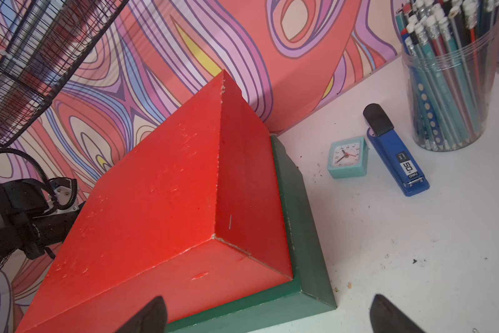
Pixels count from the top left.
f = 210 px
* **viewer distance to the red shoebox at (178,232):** 17 cm
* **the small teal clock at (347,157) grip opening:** 7 cm
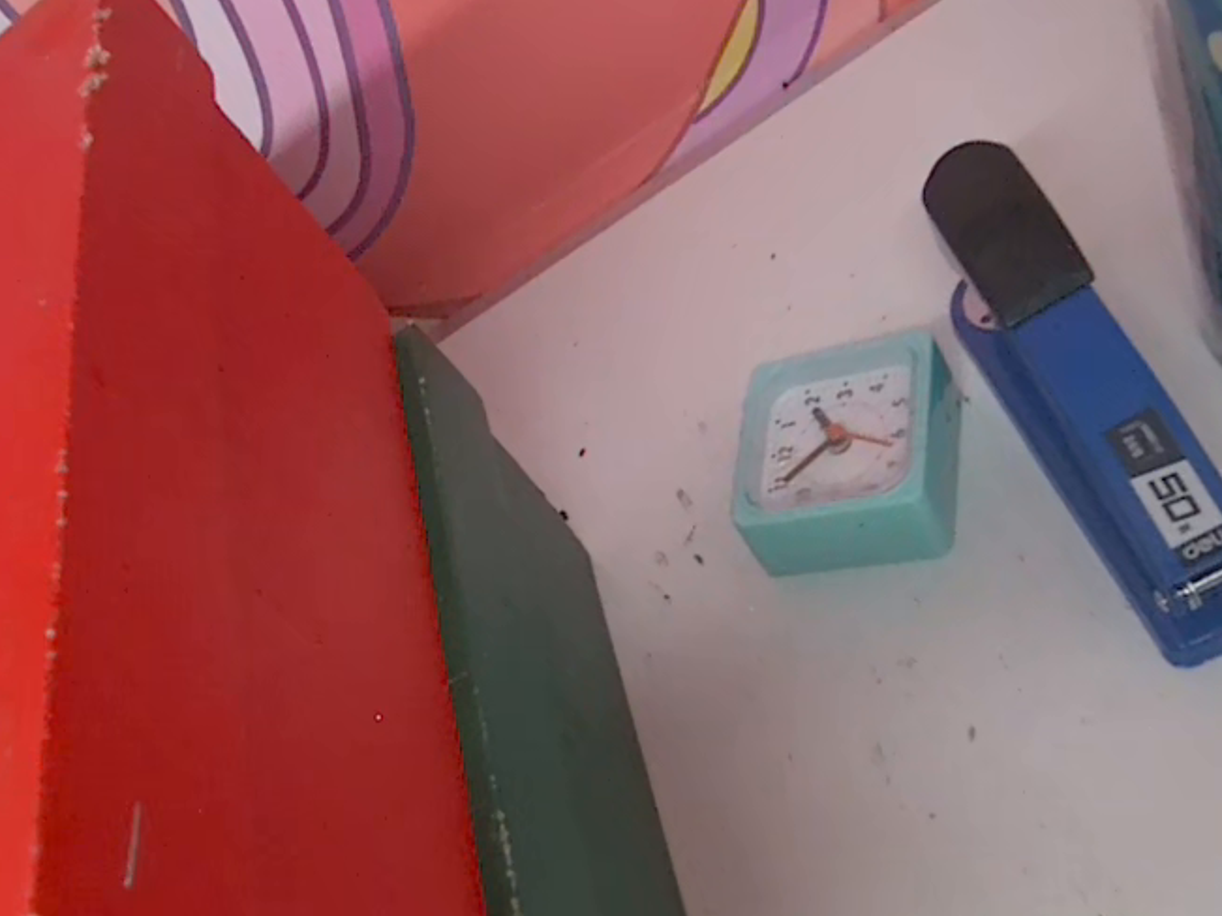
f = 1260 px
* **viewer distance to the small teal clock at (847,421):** 40 cm
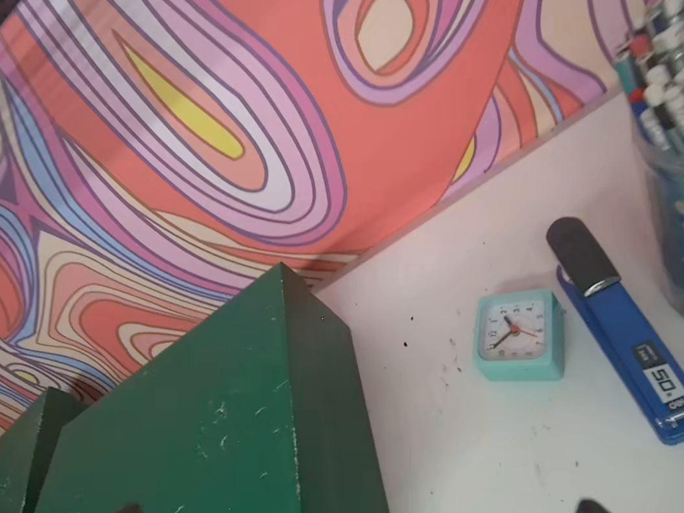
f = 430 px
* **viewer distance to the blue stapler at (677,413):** 25 cm
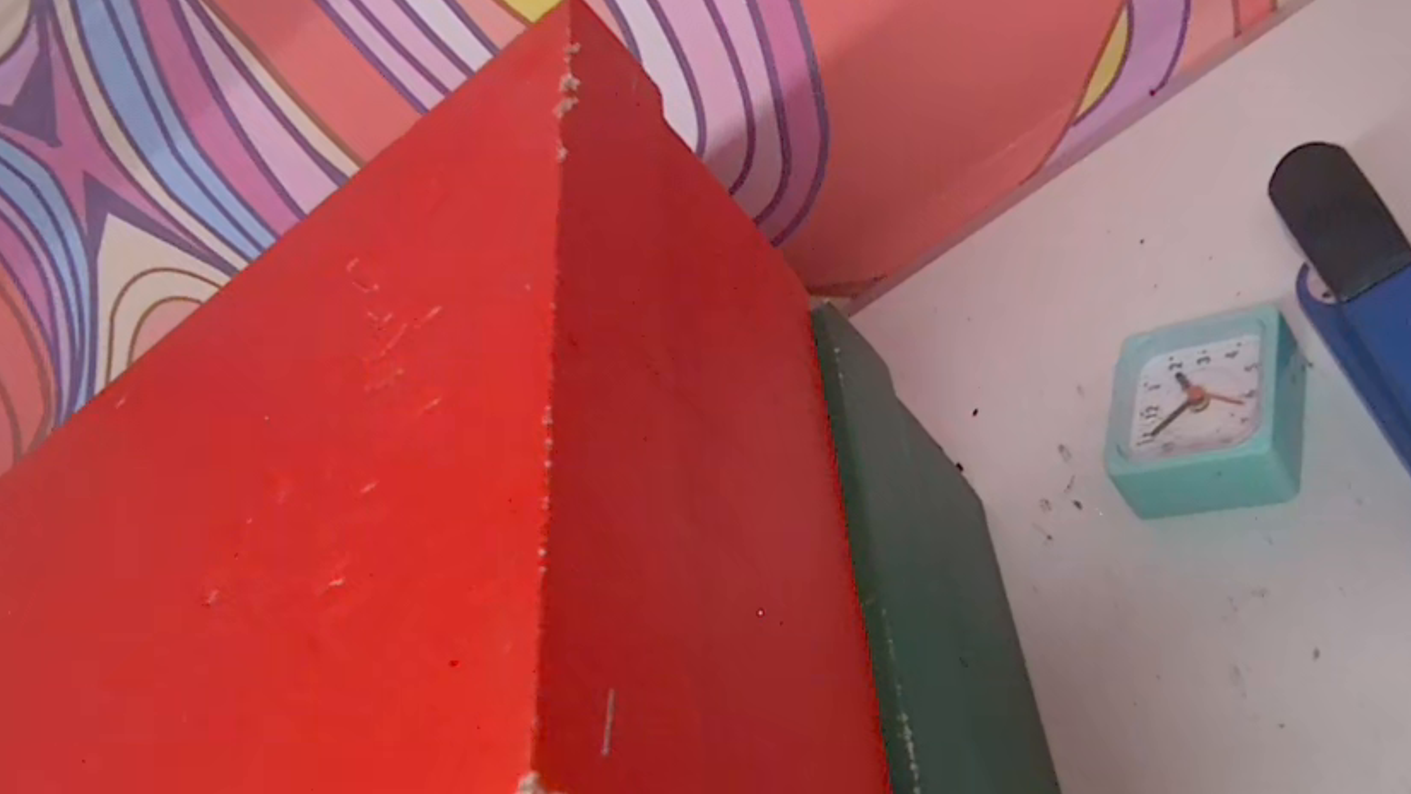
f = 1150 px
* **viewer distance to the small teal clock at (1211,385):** 42 cm
